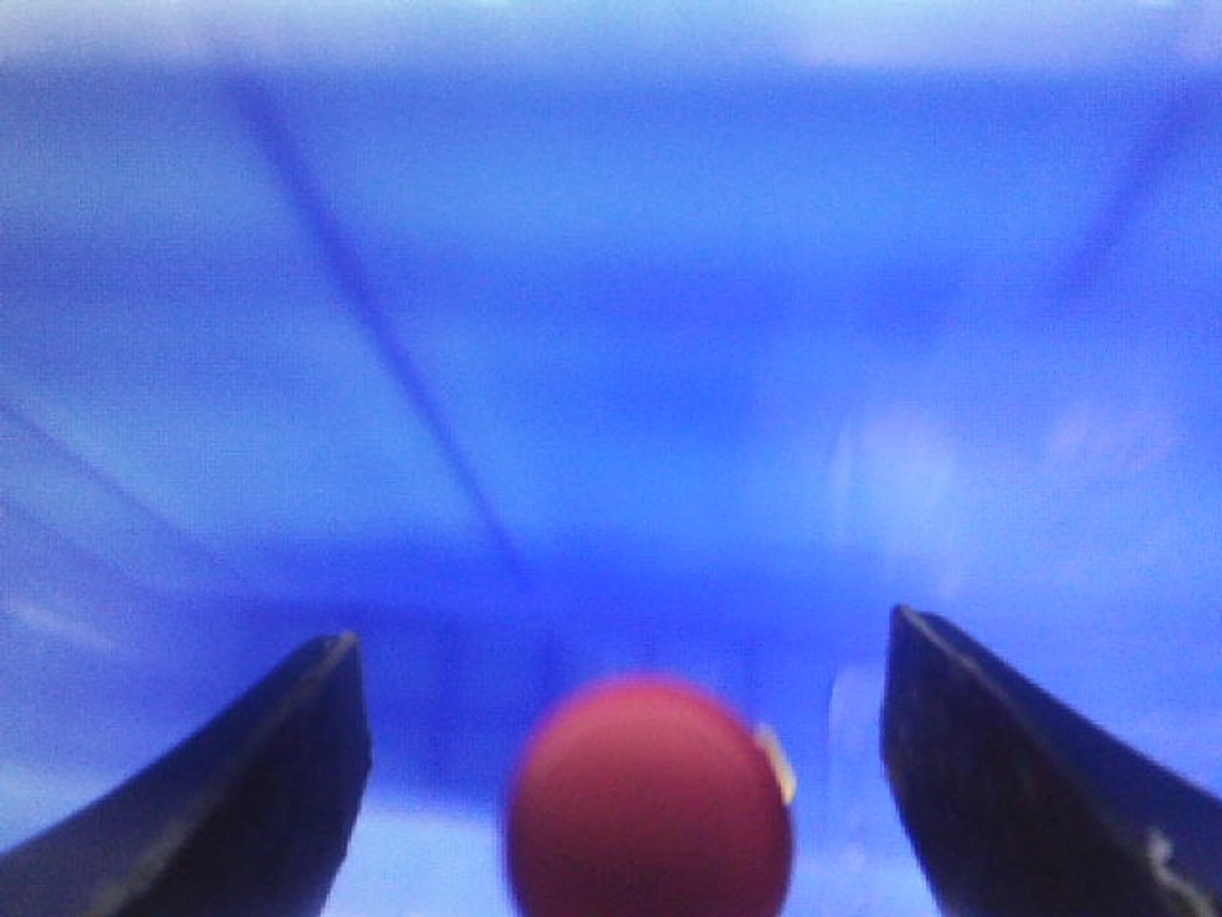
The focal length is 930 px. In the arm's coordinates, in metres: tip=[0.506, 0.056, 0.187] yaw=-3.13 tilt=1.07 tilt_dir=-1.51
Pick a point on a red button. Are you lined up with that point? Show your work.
Red button: pixel (650, 799)
Where the gripper would land if it went straight down: (637, 747)
Gap right in the picture: about 0.002 m
Gap up in the picture: about -0.006 m
Picture right, in the arm's axes = (cos(yaw), sin(yaw)) = (cos(-3.13), sin(-3.13)) = (-1.000, -0.012)
Picture up, in the arm's axes = (-sin(yaw), cos(yaw)) = (0.012, -1.000)
Move = gap right * picture right + gap up * picture up = 0.002 * (-1.000, -0.012) + (-0.006) * (0.012, -1.000) = (-0.002, 0.006) m
Target = tip + move = (0.506, 0.056) + (-0.002, 0.006) = (0.504, 0.062) m
Distance to move = sqrt((-0.002)^2 + 0.006^2) = 0.006 m
Lined up (within 0.02 m)? 0.006 < 0.02, so yes
